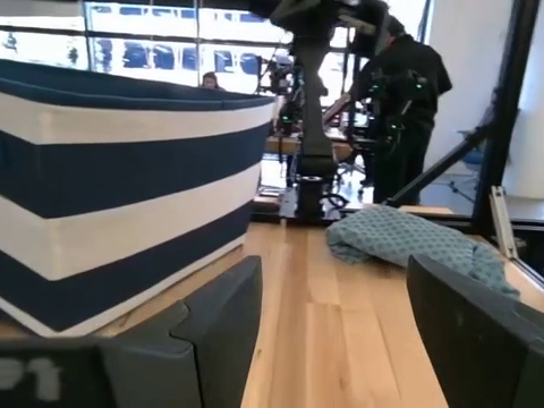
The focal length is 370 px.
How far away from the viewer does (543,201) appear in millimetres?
3739

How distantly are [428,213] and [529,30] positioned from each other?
416 mm

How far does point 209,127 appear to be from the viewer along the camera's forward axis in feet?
1.44

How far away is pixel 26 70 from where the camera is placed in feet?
1.70

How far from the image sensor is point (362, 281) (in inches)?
21.54

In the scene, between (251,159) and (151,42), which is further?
(151,42)

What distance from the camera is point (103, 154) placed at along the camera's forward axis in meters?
0.34

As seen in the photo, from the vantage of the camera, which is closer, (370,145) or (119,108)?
(119,108)

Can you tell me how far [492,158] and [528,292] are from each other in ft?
1.04

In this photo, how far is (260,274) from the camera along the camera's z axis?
0.10 metres

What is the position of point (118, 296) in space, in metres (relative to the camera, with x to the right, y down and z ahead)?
(-0.176, 0.107, 0.438)

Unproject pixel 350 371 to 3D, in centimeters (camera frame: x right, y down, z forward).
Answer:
(8.1, 17.1, 36.7)

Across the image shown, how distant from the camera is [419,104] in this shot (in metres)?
1.98

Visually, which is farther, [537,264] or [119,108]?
[537,264]

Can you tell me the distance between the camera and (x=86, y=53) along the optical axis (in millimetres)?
4520

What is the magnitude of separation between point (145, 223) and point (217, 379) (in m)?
0.38

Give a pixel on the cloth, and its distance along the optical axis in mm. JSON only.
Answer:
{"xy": [416, 240], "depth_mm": 573}

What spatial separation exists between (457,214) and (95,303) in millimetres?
751
